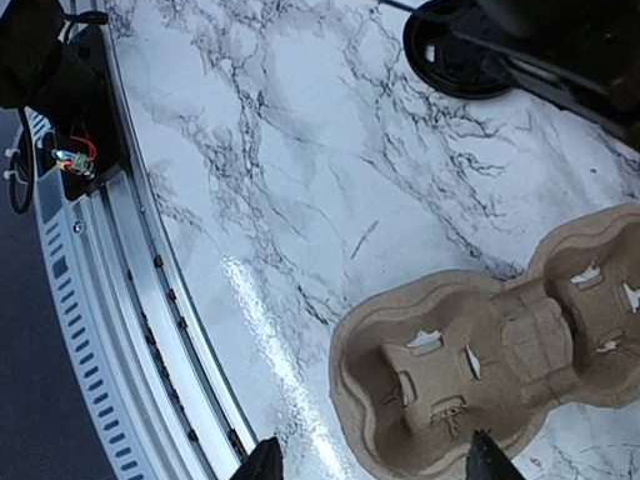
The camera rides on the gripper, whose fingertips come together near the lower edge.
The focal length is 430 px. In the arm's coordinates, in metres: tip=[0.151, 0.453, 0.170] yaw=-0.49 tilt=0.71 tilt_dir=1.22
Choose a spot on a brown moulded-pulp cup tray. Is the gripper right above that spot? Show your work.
Brown moulded-pulp cup tray: at (448, 356)
Going straight down, the gripper lands at: (404, 395)
Offset right in the picture ≈ 0.026 m
Offset up in the picture ≈ 0.022 m
Picture right, in the arm's axes = (cos(yaw), sin(yaw)) = (cos(-0.49), sin(-0.49)) = (0.882, -0.471)
Picture up, in the arm's axes = (-sin(yaw), cos(yaw)) = (0.471, 0.882)
Move = offset right × picture right + offset up × picture up = 0.026 × (0.882, -0.471) + 0.022 × (0.471, 0.882) = (0.033, 0.007) m
Goal = tip + move = (0.151, 0.453) + (0.033, 0.007) = (0.184, 0.460) m
Length of the move = √(0.033² + 0.007²) = 0.034 m
Lined up (within 0.02 m)? 0.034 ≥ 0.02, so no
